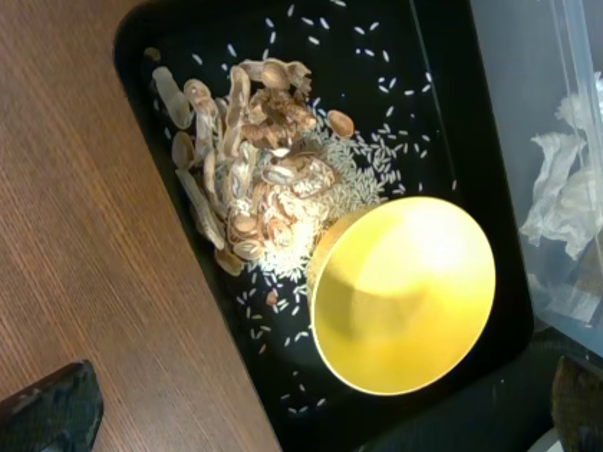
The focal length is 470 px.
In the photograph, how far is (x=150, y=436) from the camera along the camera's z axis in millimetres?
292

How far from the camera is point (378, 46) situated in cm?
27.9

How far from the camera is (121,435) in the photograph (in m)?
0.287

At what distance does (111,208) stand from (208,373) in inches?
4.58

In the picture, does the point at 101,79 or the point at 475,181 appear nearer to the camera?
the point at 101,79

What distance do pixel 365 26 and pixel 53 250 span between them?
0.216 meters

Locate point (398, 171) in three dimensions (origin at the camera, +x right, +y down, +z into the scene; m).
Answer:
(0.063, -0.035, 0.298)

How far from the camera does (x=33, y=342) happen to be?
0.263 metres

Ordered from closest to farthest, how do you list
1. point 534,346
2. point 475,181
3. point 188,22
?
point 188,22 → point 475,181 → point 534,346

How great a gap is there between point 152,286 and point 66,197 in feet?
0.218

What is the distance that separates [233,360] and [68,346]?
0.094m

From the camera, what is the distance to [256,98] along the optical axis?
0.844 feet

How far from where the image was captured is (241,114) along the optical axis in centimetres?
25.6

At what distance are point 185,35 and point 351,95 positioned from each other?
0.324 ft

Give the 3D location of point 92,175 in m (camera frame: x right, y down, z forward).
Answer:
(-0.110, -0.027, 0.254)

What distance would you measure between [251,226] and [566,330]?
0.244 meters

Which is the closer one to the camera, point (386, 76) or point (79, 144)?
point (79, 144)

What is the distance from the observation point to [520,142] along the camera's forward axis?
1.006 feet

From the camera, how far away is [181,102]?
252 mm

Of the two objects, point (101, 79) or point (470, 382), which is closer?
point (101, 79)

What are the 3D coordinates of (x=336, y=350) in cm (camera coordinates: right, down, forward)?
(2.1, 7.4, 27.6)

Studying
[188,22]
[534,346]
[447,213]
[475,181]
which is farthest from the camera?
[534,346]

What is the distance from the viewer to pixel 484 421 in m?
0.362
